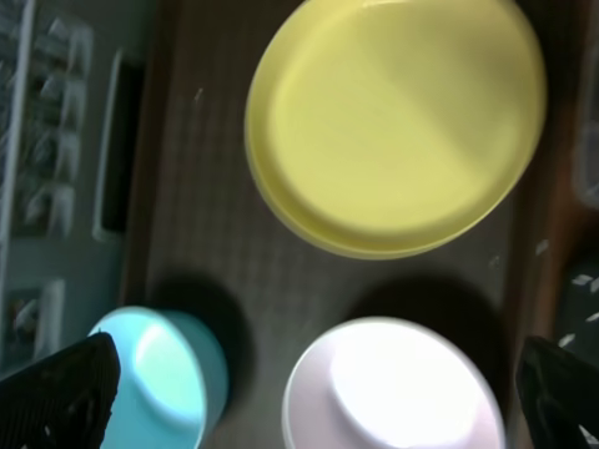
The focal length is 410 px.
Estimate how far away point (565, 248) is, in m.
0.23
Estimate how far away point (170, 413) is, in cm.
32.7
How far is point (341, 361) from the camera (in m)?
0.27
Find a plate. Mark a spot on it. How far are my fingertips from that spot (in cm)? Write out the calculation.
Where the fingertips would meet: pixel (311, 371), depth ≈ 9.5 cm
Plate: pixel (397, 119), depth ≈ 26.6 cm
Forward = object depth - fingertip depth = 26.6 - 9.5 = 17.1 cm
Right of the fingertips ≈ 5.6 cm
Down from the fingertips ≈ -10.3 cm
Straight-line distance = √(forward² + right² + down²) = √(17.1² + 5.6² + (-10.3)²) = 20.7 cm
